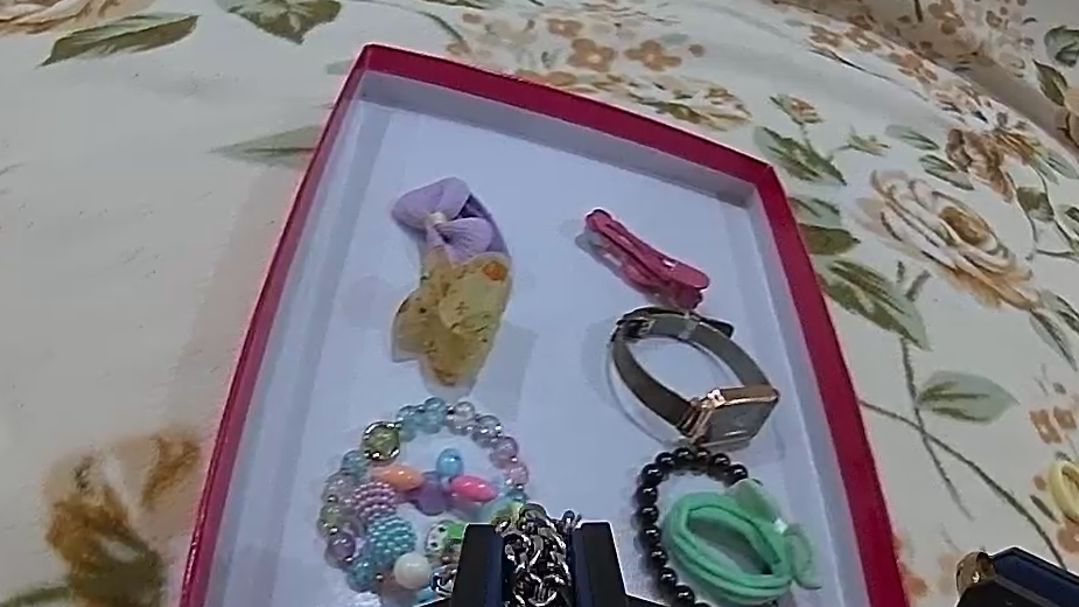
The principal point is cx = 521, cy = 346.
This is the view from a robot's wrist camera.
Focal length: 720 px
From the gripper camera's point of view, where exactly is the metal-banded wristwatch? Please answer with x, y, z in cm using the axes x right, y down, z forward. (6.5, 1.8, 24.4)
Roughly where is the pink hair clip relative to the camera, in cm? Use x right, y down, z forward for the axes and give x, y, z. (3.9, -4.4, 29.4)
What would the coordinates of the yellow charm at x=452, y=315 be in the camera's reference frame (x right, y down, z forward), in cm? (-2.7, -1.5, 22.7)
